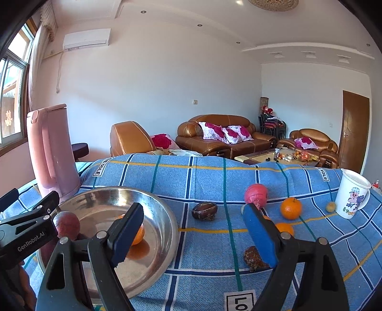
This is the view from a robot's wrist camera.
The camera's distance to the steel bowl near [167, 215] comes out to 8.2 inches.
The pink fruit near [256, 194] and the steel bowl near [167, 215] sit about 6.5 inches from each other.
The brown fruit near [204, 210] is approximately 1.7 inches in width.
